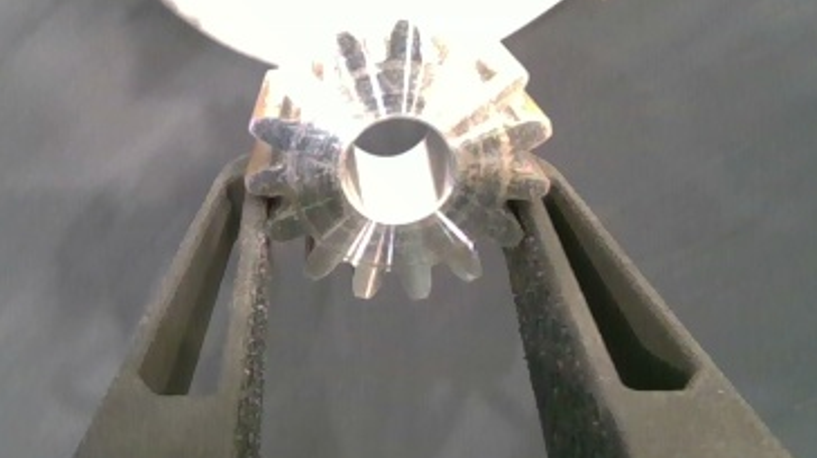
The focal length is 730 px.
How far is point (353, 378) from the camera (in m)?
0.206
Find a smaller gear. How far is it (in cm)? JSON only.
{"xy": [398, 205], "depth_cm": 10.5}
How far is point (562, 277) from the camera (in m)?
0.091
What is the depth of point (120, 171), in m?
0.190
